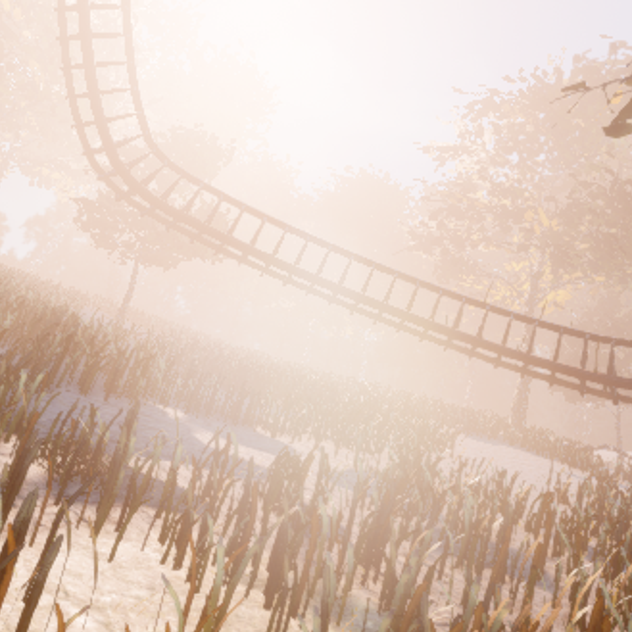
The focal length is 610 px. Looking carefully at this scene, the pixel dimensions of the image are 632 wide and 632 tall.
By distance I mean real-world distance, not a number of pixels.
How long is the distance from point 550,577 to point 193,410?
9.55m

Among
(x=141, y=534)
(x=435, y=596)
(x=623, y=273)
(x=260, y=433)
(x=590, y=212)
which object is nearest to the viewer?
(x=141, y=534)

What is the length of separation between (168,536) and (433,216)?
33.9 metres

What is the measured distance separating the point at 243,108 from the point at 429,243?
31349 mm

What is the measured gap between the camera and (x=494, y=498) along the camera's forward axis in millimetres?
13484

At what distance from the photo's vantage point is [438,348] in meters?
69.8

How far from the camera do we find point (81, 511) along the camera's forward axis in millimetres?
7683

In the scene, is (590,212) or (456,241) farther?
(456,241)

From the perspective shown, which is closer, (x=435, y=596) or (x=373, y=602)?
(x=373, y=602)

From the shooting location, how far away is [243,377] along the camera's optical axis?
25.1 meters

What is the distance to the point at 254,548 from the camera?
250 inches

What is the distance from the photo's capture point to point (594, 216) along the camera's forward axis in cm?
3532

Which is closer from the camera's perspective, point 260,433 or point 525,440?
point 260,433

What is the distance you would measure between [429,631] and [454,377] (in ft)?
208

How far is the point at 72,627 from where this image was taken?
19.4 ft

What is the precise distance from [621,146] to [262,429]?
3649 cm

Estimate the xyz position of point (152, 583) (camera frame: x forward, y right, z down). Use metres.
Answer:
(7.12, -1.72, 2.71)

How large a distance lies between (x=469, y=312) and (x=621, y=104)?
1430 inches

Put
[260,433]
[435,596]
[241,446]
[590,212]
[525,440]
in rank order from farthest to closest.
1. [525,440]
2. [590,212]
3. [260,433]
4. [241,446]
5. [435,596]

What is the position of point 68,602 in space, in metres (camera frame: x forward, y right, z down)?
(6.25, -2.28, 2.54)

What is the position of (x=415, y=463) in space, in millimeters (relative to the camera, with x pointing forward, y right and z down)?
(16384, 2521, 3511)

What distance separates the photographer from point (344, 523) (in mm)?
11385

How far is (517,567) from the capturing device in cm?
1207
